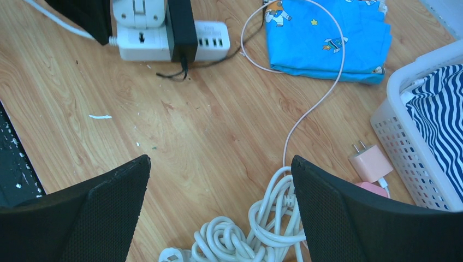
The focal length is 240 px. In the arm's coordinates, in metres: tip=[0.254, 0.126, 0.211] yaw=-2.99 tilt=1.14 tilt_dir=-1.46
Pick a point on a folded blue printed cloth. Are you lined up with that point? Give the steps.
Folded blue printed cloth: pixel (328, 39)
Going straight down, the gripper lands at: (211, 179)
Gap right in the image ≈ 0.184 m
Gap up in the image ≈ 0.225 m
Image right, in the arm's axes = (cos(yaw), sin(yaw)) = (cos(-2.99), sin(-2.99)) = (-0.989, -0.151)
Image up, in the arm's axes = (-sin(yaw), cos(yaw)) = (0.151, -0.989)
Move = gap right × image right + gap up × image up = 0.184 × (-0.989, -0.151) + 0.225 × (0.151, -0.989) = (-0.148, -0.250) m
New position = tip + move = (0.254, 0.126) + (-0.148, -0.250) = (0.106, -0.124) m
Distance to move = √((-0.148)² + (-0.250)²) = 0.291 m
Lined up (within 0.02 m)? 0.291 ≥ 0.02, so no
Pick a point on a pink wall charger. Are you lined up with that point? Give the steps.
Pink wall charger: pixel (371, 163)
Going straight down, the gripper lands at: (211, 179)
Gap right in the image ≈ 0.224 m
Gap up in the image ≈ 0.021 m
Image right, in the arm's axes = (cos(yaw), sin(yaw)) = (cos(-2.99), sin(-2.99)) = (-0.989, -0.151)
Image up, in the arm's axes = (-sin(yaw), cos(yaw)) = (0.151, -0.989)
Move = gap right × image right + gap up × image up = 0.224 × (-0.989, -0.151) + 0.021 × (0.151, -0.989) = (-0.218, -0.055) m
New position = tip + move = (0.254, 0.126) + (-0.218, -0.055) = (0.036, 0.071) m
Distance to move = √((-0.218)² + (-0.055)²) = 0.225 m
Lined up (within 0.02 m)? 0.225 ≥ 0.02, so no
